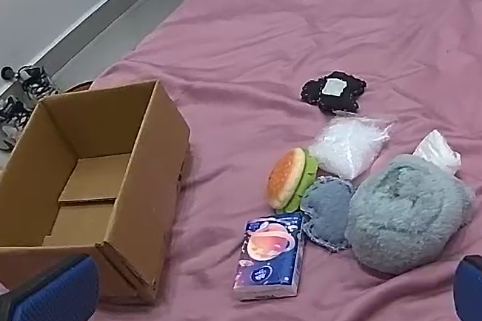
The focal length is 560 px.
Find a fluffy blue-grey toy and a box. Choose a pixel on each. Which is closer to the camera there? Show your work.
Fluffy blue-grey toy: pixel (409, 206), depth ≈ 39.5 cm
Box: pixel (93, 173), depth ≈ 60.1 cm
Compare the depths: 39.5 < 60.1
Answer: fluffy blue-grey toy
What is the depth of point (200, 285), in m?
0.470
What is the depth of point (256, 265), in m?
0.441
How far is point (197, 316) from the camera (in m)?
0.448
